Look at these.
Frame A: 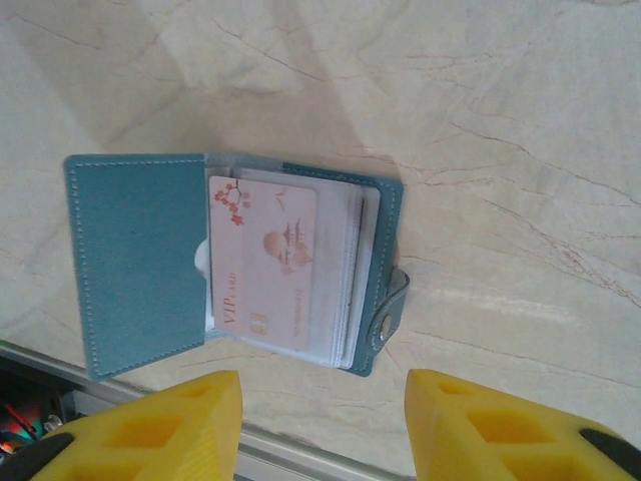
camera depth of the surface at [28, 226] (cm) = 27
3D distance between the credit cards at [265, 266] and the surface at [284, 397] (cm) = 9
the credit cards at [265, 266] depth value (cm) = 19
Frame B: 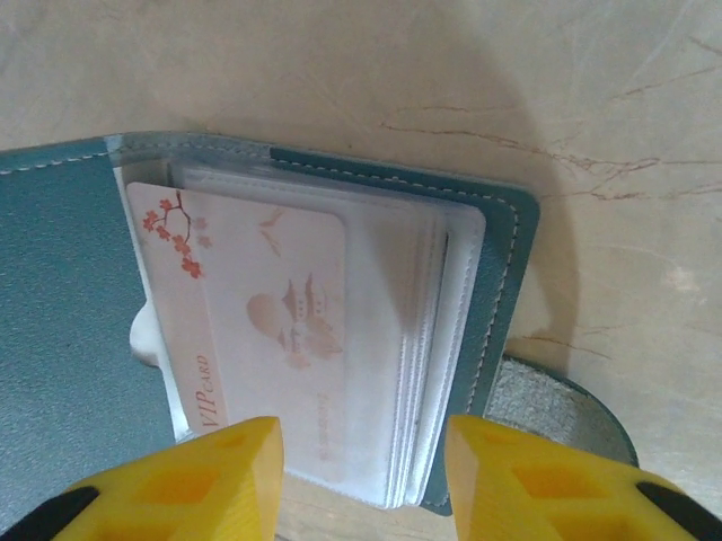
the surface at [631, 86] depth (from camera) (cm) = 7
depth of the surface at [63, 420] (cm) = 11
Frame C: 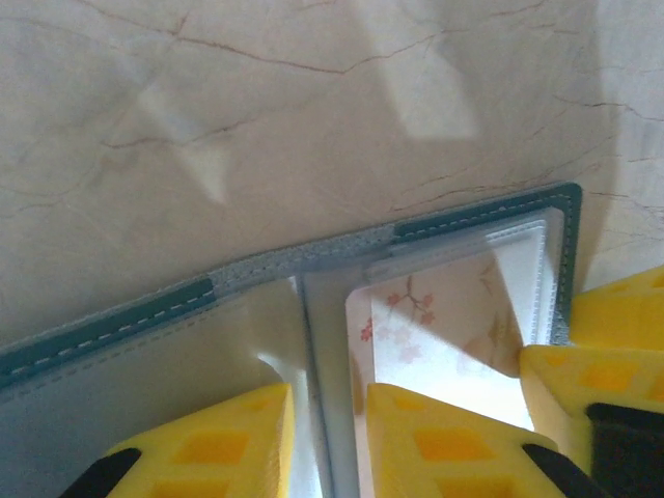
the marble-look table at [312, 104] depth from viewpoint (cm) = 8
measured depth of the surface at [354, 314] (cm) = 9
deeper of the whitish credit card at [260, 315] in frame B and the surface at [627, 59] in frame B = whitish credit card at [260, 315] in frame B
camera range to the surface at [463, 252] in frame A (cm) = 17
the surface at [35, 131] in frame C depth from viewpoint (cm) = 6
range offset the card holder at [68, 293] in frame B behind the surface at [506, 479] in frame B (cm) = 4
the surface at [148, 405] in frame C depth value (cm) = 8
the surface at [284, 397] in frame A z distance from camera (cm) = 24
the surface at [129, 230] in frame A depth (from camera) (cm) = 16
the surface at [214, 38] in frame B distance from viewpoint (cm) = 9
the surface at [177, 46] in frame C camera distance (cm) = 7
